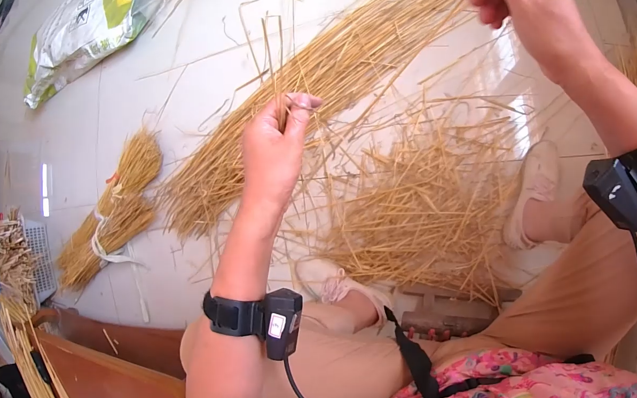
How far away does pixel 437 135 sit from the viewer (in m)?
0.650

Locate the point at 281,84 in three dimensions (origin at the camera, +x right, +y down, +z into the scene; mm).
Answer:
(-90, -261, 719)

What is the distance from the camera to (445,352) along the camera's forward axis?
1.383ft

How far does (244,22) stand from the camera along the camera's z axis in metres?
0.779

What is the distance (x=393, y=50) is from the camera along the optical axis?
66.5cm

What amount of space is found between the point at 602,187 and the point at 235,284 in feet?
1.048

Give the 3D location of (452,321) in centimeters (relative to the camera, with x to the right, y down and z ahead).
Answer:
(22.6, 21.5, 50.8)

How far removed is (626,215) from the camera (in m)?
0.167

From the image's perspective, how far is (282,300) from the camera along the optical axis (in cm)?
29.4

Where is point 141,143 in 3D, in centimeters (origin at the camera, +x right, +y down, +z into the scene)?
(-49.7, -14.9, 81.1)

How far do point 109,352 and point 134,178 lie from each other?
1.942ft

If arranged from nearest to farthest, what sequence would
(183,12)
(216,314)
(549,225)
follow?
1. (216,314)
2. (549,225)
3. (183,12)

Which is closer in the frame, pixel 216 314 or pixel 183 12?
pixel 216 314

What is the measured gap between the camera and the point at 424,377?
0.344m

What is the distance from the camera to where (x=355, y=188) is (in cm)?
71.5

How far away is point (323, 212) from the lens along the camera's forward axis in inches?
29.08

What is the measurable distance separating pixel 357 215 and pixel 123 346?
0.865 m

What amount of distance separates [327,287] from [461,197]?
34.1cm

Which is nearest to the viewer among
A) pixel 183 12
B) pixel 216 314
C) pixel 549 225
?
pixel 216 314

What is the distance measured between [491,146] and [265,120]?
1.723ft

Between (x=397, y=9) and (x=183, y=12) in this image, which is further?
(x=183, y=12)

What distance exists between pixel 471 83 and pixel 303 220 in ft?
1.596
